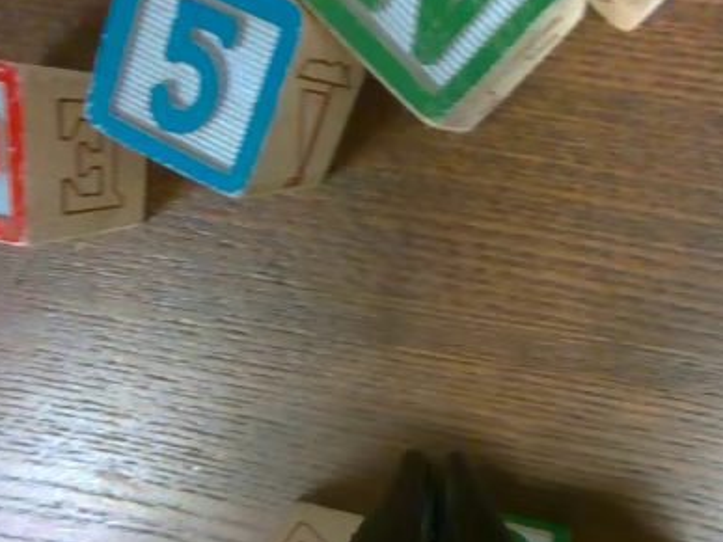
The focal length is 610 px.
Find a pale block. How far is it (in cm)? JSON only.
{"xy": [226, 82], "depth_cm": 9.0}
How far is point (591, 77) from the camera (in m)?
0.108
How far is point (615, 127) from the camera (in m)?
0.108
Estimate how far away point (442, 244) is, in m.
0.119
